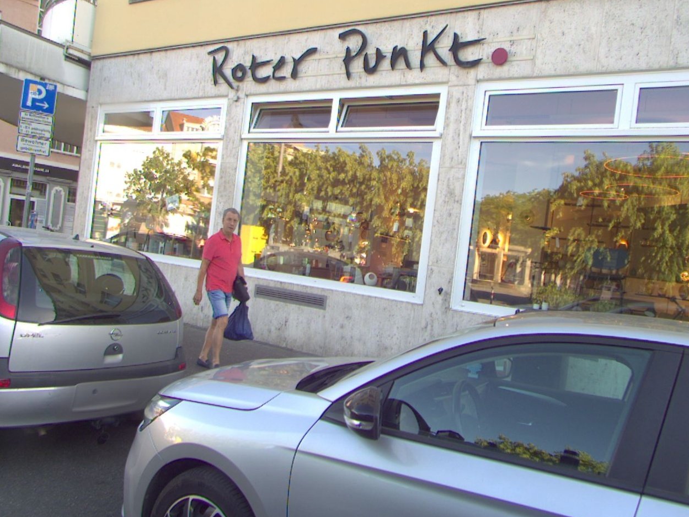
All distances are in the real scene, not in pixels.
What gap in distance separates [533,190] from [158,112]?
7.42m

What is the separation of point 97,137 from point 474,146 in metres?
7.22

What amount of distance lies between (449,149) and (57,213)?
24.4 meters

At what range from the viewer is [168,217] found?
9713 millimetres

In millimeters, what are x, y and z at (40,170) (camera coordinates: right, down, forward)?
(-13935, -3880, 25333)

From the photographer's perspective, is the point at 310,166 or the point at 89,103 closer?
the point at 89,103

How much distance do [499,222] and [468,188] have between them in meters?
13.1

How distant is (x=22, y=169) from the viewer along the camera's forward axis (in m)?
24.9

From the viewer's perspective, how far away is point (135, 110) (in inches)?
380

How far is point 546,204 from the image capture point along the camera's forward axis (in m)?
11.1

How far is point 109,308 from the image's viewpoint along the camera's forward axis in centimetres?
365

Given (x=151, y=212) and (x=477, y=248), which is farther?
(x=151, y=212)

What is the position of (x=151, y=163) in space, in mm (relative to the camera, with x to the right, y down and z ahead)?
(-3950, -1872, 11278)

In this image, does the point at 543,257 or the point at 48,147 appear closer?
the point at 48,147

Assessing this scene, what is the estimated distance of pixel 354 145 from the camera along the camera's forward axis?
24.6 feet

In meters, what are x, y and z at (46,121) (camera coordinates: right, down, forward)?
(-4.14, -1.83, 7.69)

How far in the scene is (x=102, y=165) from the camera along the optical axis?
407 inches

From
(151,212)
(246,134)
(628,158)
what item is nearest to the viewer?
(628,158)

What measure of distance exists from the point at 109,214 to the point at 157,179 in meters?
1.37

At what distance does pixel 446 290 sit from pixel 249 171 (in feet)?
12.1

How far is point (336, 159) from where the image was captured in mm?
15185

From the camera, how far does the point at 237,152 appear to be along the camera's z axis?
830 cm

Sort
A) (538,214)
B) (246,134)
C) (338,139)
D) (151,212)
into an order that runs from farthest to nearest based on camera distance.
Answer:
(538,214)
(151,212)
(246,134)
(338,139)
